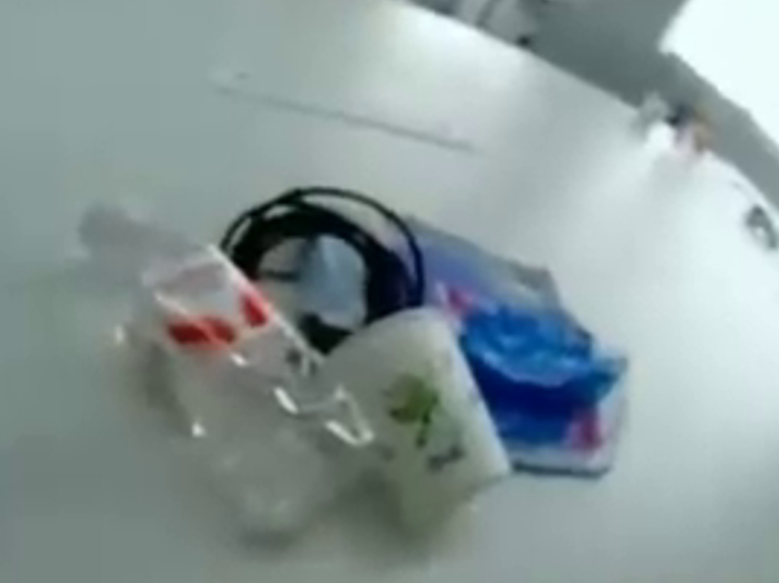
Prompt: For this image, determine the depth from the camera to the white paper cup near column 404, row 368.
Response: The depth is 0.26 m.

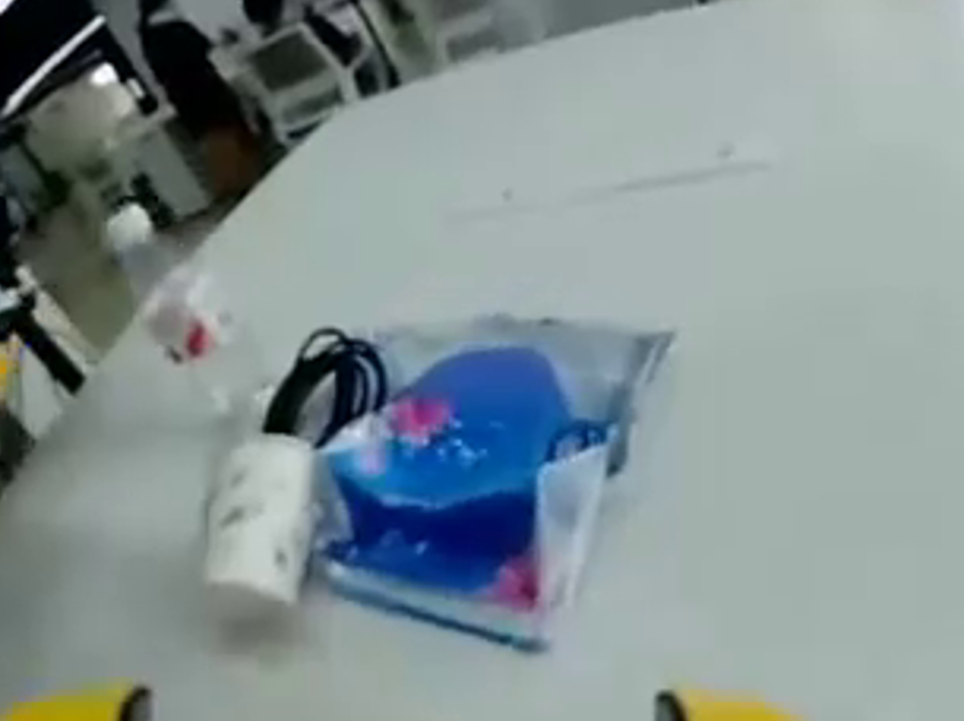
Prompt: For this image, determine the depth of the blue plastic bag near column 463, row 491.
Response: The depth is 0.29 m.

